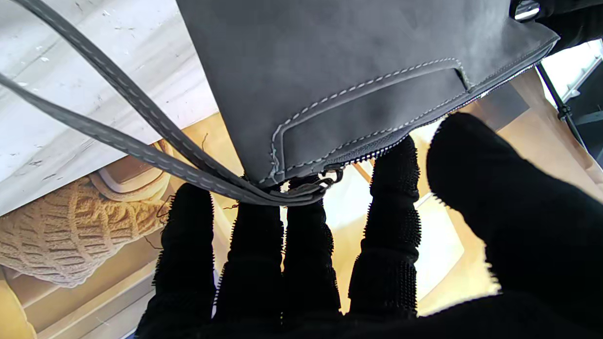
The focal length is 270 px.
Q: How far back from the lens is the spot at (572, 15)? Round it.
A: Estimated at 7 inches.
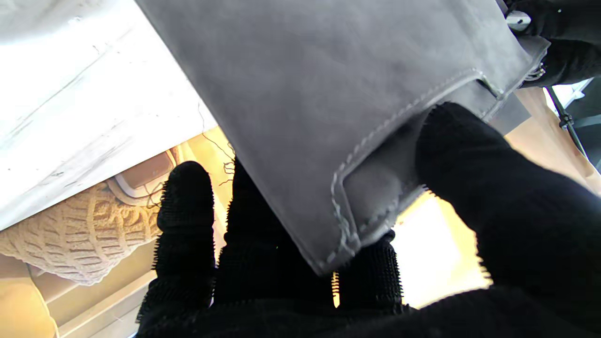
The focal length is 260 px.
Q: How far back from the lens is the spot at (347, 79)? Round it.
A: Estimated at 4 inches.
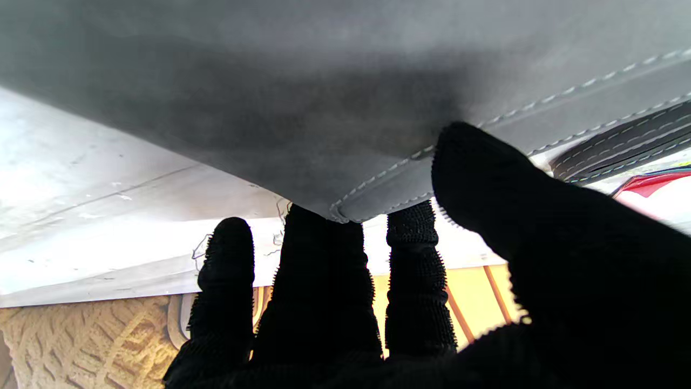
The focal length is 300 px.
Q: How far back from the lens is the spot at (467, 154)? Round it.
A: Estimated at 3 inches.
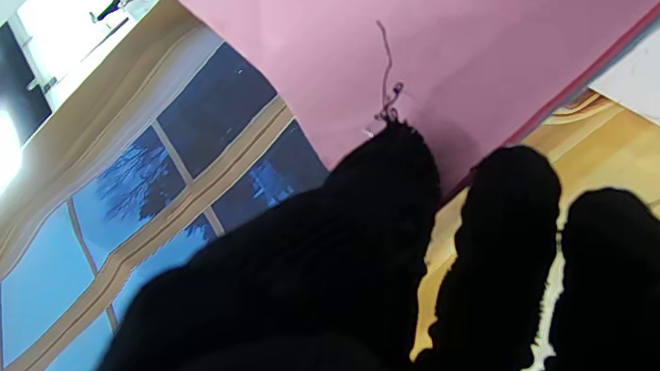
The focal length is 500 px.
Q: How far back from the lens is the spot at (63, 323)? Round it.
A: Estimated at 32 inches.
